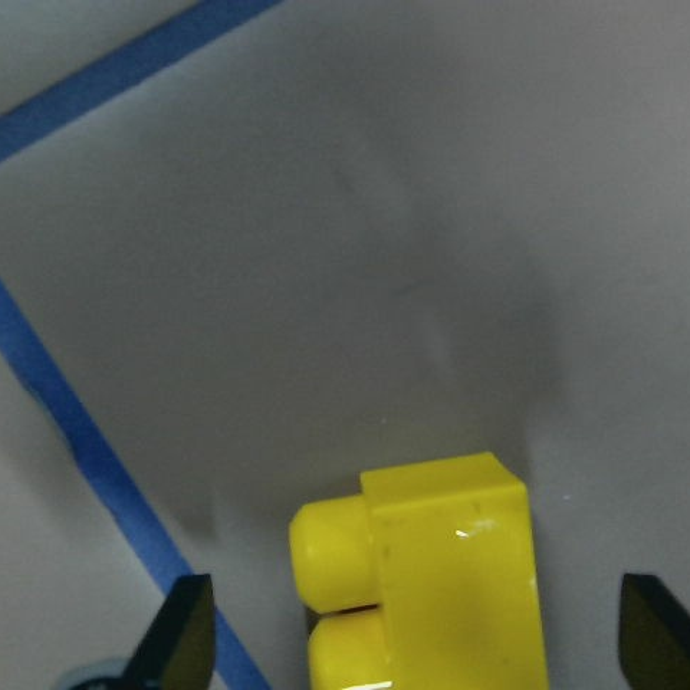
fingertip offset to the yellow block near (x=430, y=546) ... 2 mm to the right, 11 mm up and 1 mm back.
